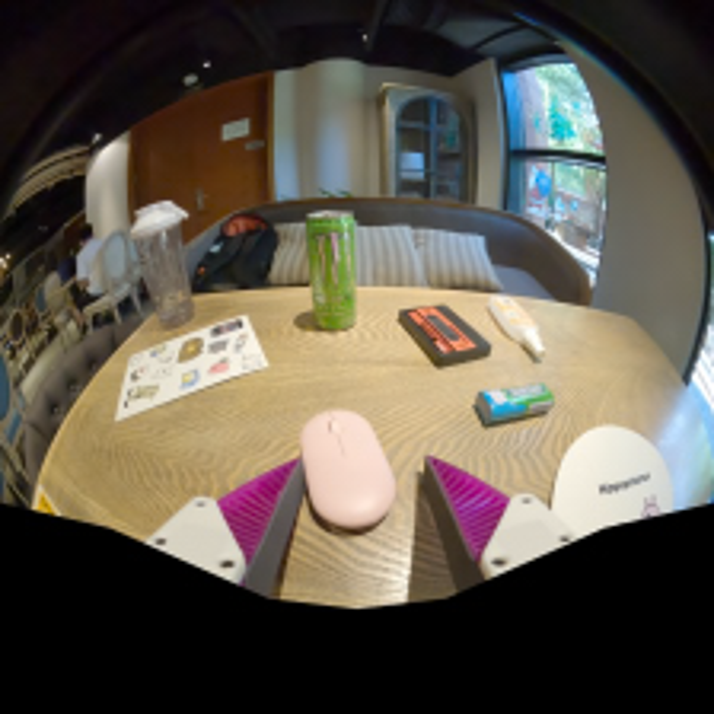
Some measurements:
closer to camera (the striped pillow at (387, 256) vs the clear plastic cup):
the clear plastic cup
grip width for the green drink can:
5 cm
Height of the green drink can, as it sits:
15 cm
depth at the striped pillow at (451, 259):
104 cm
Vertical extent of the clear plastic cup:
20 cm
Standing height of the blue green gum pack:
2 cm
